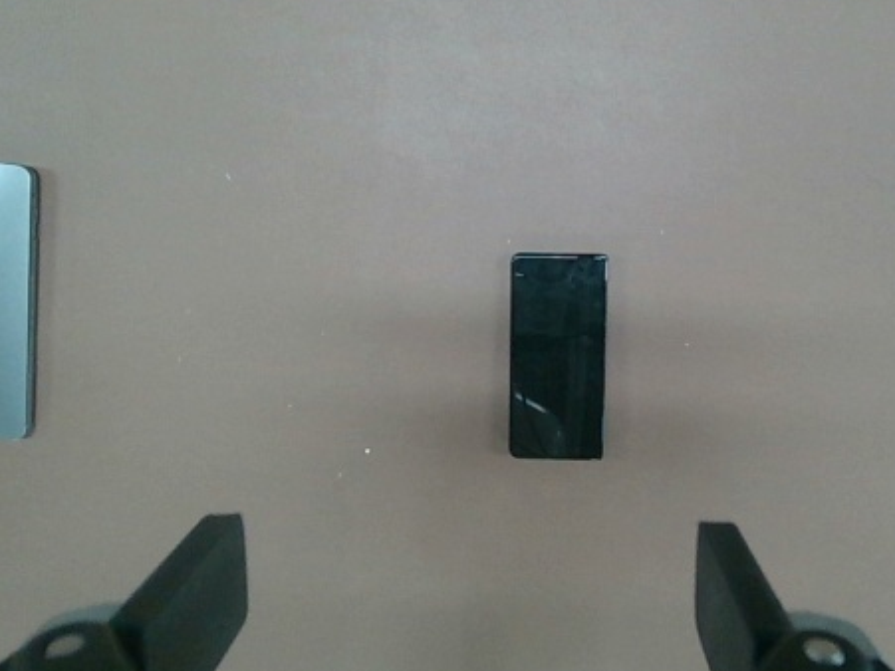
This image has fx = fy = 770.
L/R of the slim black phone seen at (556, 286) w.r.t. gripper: right
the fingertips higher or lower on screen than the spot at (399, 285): lower
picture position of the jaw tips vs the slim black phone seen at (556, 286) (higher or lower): lower
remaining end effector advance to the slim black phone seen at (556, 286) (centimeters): 41
